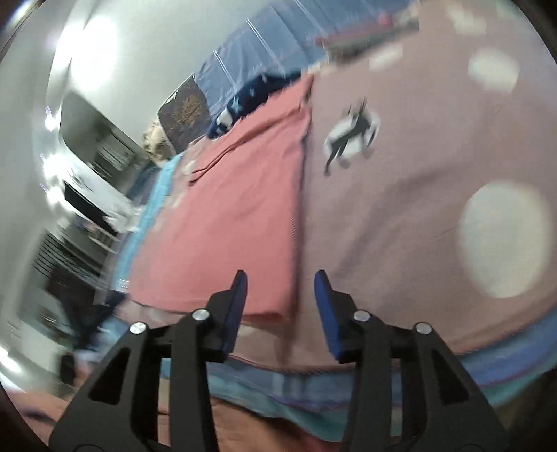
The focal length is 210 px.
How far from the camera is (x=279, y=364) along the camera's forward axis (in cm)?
12.4

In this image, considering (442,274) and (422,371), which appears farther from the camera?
(442,274)

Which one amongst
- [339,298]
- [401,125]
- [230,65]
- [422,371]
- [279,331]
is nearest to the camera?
[422,371]

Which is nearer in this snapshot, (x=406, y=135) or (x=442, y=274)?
(x=442, y=274)

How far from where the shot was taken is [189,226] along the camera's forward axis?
342mm

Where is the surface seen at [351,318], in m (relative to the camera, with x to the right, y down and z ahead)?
(0.029, 0.039, 0.075)

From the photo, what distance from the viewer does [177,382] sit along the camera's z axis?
0.043 metres

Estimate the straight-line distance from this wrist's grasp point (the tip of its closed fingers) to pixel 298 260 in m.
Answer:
0.038

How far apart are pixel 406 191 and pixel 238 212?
0.182 m

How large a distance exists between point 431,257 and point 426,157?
0.254ft

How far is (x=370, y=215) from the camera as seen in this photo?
0.469 feet

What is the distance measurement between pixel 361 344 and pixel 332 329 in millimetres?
15

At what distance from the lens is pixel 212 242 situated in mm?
250

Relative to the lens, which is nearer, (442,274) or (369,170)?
(442,274)

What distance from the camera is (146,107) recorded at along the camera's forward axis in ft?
4.593

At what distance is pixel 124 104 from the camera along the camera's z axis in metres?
1.377

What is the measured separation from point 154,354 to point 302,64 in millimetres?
1135

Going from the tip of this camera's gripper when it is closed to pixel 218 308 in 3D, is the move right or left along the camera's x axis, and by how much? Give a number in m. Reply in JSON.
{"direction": "left", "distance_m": 0.027}

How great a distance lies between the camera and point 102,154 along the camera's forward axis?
2974 mm

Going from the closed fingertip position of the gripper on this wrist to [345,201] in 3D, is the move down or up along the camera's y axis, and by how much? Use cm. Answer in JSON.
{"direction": "up", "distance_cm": 5.2}

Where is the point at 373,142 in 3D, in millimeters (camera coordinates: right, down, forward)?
(88, -73, 176)

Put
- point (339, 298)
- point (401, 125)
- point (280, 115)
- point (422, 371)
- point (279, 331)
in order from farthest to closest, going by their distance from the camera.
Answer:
point (280, 115) > point (401, 125) > point (279, 331) > point (339, 298) > point (422, 371)

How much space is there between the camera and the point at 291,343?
12.7 centimetres

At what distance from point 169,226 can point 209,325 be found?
46.1 cm

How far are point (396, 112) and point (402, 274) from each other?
159 mm

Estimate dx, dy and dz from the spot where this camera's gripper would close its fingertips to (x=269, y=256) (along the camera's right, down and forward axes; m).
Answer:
(-0.009, -0.008, 0.044)

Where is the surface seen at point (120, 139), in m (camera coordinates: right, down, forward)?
(-3.030, -1.555, 3.040)
